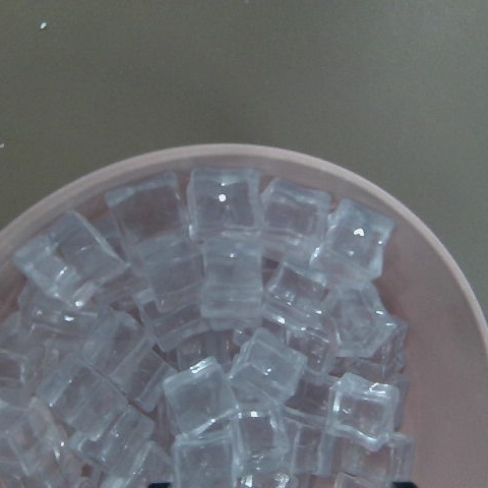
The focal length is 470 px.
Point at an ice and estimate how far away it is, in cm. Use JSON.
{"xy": [295, 210], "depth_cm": 17.0}
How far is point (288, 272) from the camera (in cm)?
17.8
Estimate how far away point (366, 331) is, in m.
0.191
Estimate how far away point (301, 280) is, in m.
0.181
